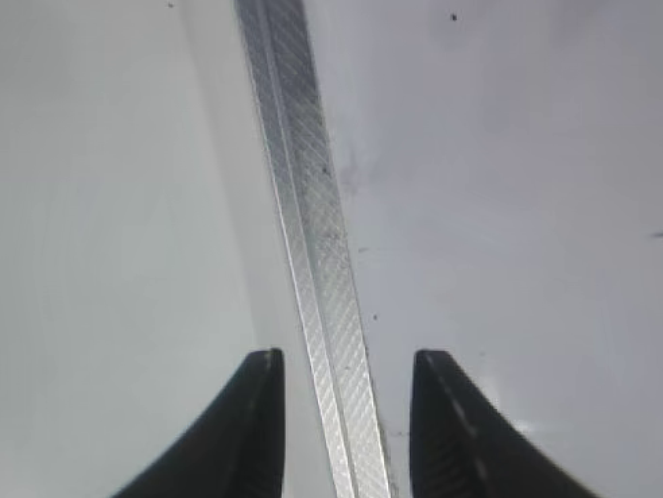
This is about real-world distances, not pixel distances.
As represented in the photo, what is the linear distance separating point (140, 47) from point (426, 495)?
0.542 ft

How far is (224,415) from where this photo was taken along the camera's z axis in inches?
3.67

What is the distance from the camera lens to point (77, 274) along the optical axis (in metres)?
0.23

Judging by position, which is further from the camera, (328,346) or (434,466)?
(328,346)

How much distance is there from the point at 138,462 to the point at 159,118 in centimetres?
13.3

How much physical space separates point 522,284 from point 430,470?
129mm

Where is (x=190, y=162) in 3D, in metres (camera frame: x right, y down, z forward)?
(-0.047, -0.029, 0.221)

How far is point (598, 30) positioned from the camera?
0.19 metres

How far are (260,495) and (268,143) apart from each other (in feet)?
0.46

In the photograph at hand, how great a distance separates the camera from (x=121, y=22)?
209 millimetres

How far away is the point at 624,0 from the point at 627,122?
0.04 meters

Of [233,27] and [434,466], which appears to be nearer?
[434,466]

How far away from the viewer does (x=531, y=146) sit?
0.675 feet

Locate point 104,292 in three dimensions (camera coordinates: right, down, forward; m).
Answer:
(-0.081, 0.015, 0.238)

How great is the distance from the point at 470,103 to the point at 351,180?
0.05 m

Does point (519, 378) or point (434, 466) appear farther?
point (519, 378)

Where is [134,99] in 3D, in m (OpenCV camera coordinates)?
(-0.064, -0.049, 0.216)

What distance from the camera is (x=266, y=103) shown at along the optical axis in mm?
212

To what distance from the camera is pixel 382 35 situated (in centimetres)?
20.0

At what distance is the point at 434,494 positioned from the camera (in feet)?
0.33

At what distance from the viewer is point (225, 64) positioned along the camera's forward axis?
0.21 m
